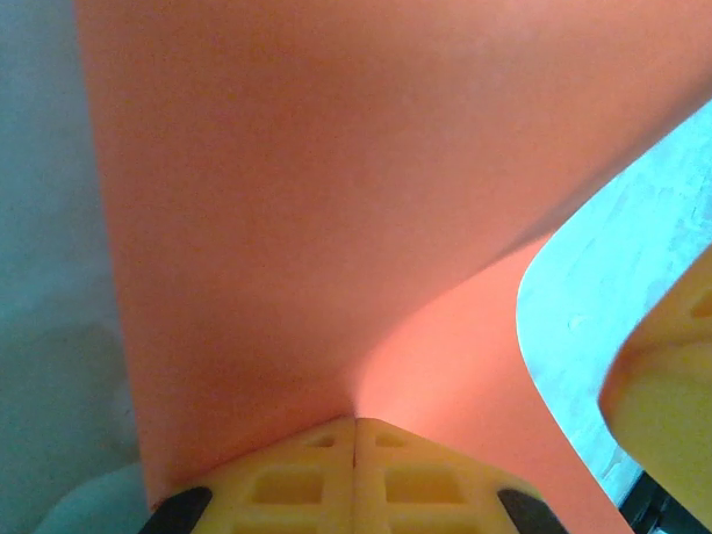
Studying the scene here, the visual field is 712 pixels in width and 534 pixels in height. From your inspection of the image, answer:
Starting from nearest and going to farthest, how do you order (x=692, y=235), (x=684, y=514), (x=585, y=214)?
(x=585, y=214)
(x=692, y=235)
(x=684, y=514)

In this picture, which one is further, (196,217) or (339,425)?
(339,425)

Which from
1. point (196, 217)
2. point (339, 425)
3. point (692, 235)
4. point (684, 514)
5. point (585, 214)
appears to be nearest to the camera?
point (196, 217)

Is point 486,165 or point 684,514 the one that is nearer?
point 486,165

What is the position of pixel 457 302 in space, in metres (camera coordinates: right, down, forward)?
(0.023, 0.008, 0.103)

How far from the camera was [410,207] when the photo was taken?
8.2cm

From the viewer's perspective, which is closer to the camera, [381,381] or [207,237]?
[207,237]

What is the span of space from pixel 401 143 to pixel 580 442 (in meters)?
0.193

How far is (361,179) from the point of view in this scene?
7.3cm

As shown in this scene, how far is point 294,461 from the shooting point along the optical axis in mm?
71

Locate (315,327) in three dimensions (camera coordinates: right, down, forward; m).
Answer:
(-0.007, 0.010, 0.076)

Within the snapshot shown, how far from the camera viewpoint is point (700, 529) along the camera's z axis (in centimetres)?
34.1

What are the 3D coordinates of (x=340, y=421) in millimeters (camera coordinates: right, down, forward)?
(-3, 30, 87)

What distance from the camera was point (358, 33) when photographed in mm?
64

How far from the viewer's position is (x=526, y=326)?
0.134 meters

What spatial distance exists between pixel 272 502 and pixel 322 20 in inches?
2.71

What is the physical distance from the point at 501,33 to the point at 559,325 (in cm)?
9.9

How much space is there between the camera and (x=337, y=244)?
7.4 cm

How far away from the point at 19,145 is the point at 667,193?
21.4cm

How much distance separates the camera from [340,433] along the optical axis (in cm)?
8.1

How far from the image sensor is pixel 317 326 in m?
0.076

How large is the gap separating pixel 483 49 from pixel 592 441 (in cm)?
21.1

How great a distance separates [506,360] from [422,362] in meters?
0.039
